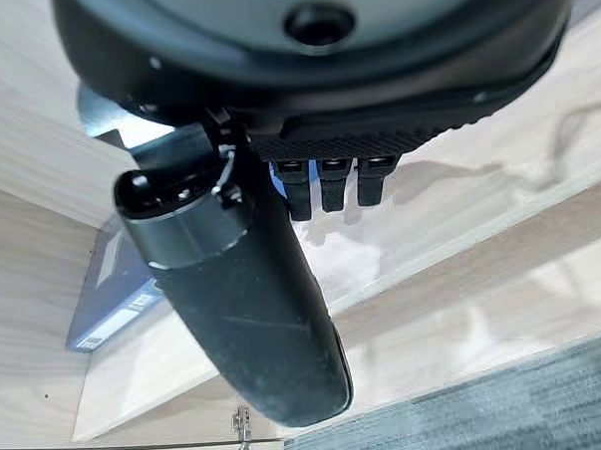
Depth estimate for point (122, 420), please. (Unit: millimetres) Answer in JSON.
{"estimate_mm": 328}
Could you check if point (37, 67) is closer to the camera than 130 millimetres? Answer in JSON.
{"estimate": false}
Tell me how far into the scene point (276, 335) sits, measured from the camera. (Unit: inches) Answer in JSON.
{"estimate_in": 3.1}
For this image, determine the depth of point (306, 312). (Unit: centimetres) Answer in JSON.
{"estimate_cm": 8.0}
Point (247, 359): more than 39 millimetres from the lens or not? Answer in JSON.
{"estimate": true}
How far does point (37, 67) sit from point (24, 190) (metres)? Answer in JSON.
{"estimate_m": 0.210}
